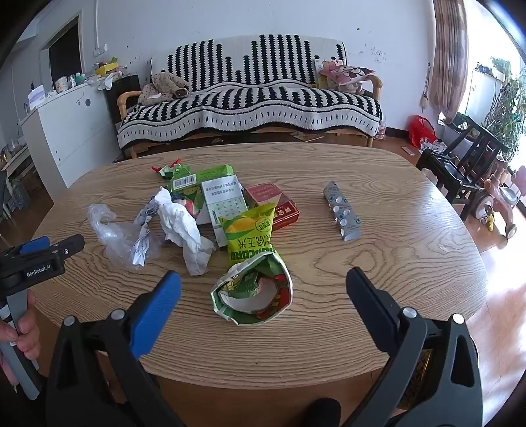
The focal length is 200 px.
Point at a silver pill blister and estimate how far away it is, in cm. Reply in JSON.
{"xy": [344, 210], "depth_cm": 30.2}
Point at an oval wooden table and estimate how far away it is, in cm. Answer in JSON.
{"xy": [394, 263], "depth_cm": 25.0}
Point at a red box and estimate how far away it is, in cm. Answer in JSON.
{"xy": [286, 215], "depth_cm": 30.2}
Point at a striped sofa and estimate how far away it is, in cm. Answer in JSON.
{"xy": [250, 95], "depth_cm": 97.1}
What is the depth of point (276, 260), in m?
0.190
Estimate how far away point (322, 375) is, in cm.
15.7
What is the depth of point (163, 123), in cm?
97.0
